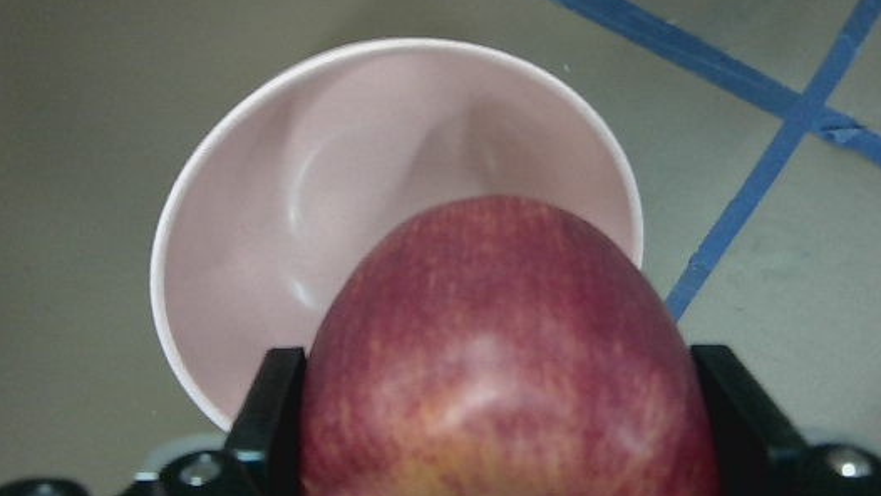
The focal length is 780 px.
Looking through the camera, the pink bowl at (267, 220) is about 9.0 inches away.
